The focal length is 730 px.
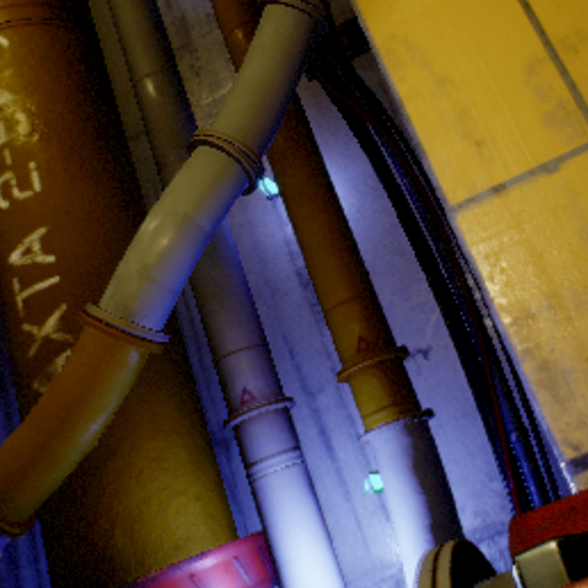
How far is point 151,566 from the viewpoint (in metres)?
2.98

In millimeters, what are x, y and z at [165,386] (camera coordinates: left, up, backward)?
(538, -368, -3275)

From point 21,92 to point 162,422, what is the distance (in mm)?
1744

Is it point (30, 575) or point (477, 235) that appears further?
point (30, 575)

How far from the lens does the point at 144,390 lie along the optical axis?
3213 mm

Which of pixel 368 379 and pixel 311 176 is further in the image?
pixel 311 176

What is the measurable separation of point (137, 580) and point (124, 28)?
261cm

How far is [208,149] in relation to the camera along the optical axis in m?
2.84

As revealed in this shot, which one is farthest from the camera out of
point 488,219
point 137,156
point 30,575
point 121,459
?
point 137,156

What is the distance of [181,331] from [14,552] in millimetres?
1204

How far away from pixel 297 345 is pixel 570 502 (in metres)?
1.98

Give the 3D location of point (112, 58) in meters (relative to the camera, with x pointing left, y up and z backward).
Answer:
(1.07, 1.43, -4.29)

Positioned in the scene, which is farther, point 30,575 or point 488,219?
point 30,575

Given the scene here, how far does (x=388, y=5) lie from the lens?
10.4 ft

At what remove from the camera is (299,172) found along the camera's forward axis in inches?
128

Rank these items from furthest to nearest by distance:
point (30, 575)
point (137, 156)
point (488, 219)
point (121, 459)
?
point (137, 156)
point (30, 575)
point (121, 459)
point (488, 219)

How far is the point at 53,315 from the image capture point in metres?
3.26

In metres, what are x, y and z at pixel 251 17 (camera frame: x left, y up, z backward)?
(0.21, 1.40, -3.51)

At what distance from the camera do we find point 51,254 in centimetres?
333

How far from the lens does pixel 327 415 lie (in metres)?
3.48

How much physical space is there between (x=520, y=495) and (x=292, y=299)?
4.45 feet

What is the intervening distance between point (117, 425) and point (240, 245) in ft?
3.64

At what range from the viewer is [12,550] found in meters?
3.59
